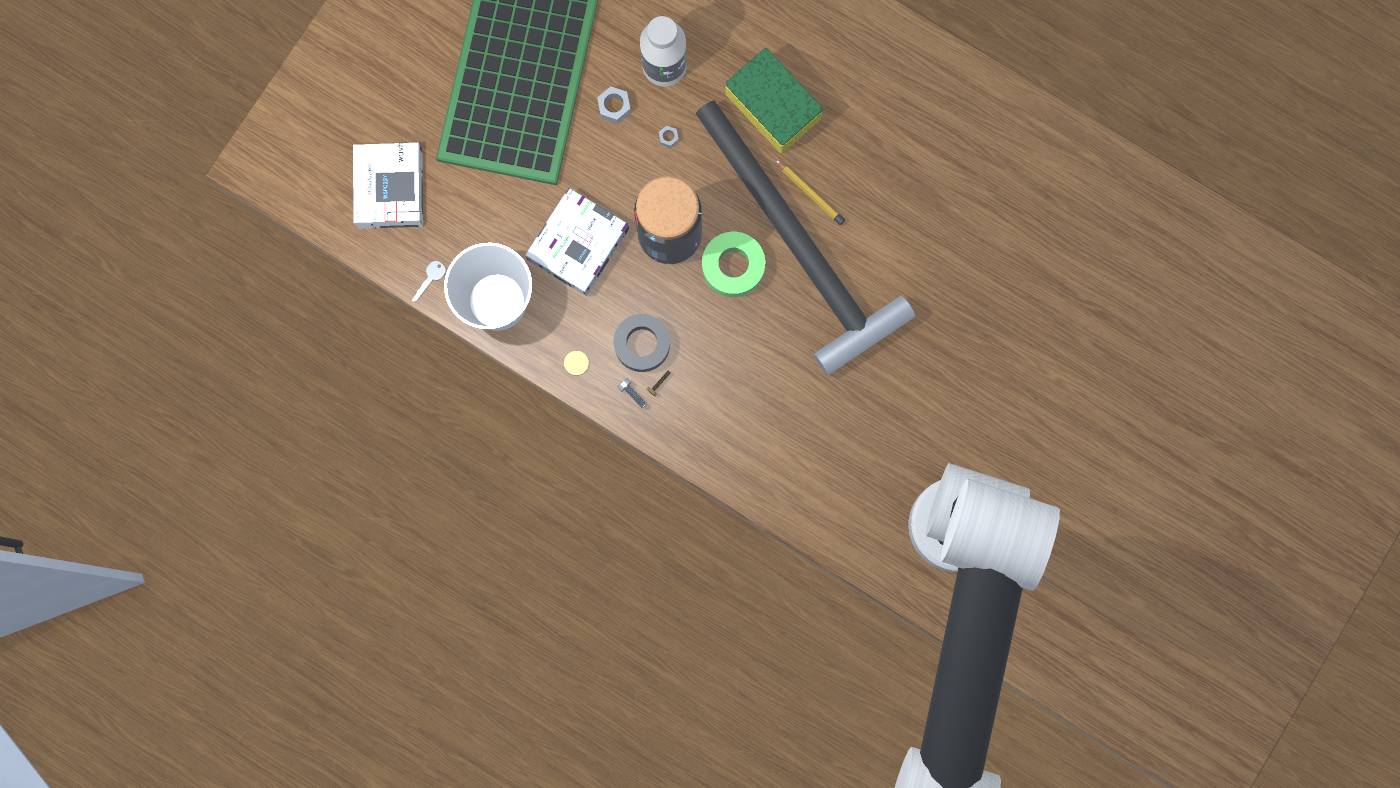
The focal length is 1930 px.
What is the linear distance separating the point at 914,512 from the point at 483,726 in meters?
1.09

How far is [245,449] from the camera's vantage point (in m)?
2.90

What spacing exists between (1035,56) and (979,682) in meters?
1.59

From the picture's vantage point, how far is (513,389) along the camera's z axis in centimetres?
290.5

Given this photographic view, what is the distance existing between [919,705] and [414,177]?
1.23 meters

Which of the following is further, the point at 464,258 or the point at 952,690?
the point at 464,258

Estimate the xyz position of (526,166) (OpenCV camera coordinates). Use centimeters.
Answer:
(-18.2, -23.9, 203.1)

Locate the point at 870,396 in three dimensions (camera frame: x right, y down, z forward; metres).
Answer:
(0.177, 0.003, 2.011)

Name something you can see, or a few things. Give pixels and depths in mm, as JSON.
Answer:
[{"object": "coin", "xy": [576, 363], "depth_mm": 2016}, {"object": "box", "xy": [387, 185], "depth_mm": 2016}]

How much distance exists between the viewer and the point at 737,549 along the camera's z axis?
2870 mm

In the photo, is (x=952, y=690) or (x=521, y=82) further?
(x=521, y=82)

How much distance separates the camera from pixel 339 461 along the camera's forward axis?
2.89m

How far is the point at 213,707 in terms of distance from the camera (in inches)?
111.86

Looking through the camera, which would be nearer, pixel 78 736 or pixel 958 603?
pixel 958 603

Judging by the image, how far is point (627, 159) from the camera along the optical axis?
2049 mm

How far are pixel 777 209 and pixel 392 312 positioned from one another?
3.485 ft

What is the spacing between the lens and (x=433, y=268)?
2030 millimetres

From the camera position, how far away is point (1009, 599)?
5.211 feet
